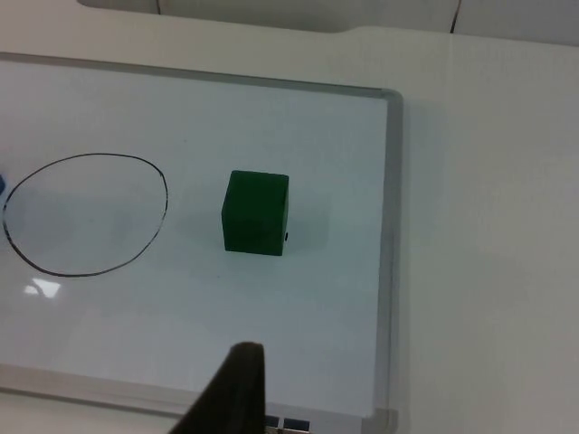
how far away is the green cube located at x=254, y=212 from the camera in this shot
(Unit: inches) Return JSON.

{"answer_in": 17}

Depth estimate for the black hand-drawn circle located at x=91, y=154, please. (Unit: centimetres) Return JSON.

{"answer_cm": 55}

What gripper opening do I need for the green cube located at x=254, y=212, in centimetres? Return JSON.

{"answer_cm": 5}

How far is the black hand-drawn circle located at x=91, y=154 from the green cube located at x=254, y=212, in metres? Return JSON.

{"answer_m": 0.21}

